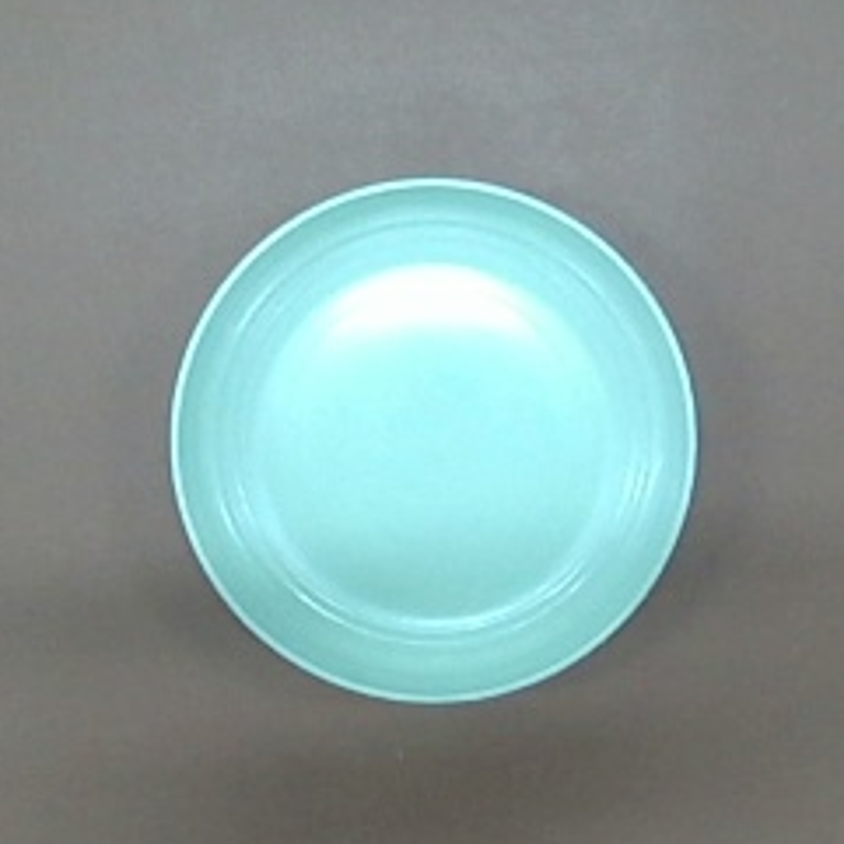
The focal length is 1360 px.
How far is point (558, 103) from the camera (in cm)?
51.5
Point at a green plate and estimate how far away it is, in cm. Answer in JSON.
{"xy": [432, 443], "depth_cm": 53.0}
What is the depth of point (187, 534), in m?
0.539
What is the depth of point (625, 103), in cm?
51.5
